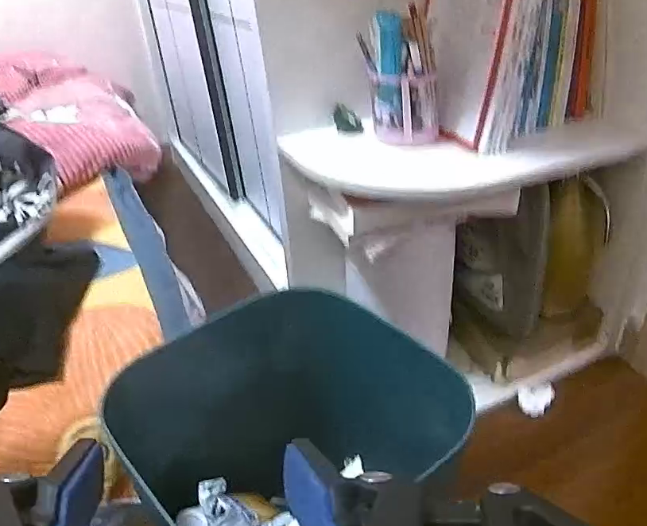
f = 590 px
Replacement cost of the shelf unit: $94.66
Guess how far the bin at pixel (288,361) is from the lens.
52.2 cm
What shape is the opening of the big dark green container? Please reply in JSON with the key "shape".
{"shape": "rounded square"}
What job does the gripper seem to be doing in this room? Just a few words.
Tidying up rubbish
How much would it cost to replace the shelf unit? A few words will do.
It would cost $94.66
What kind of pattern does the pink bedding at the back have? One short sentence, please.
The pink bedding has a striped pattern.
